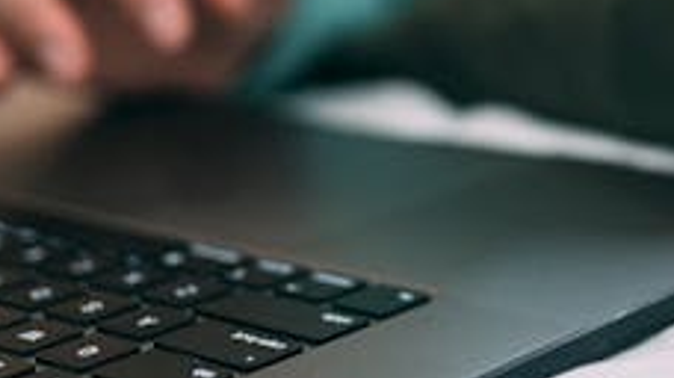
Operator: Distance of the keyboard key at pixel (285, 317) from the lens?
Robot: about 62.7 centimeters
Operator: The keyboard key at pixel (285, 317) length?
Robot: about 3.9 centimeters
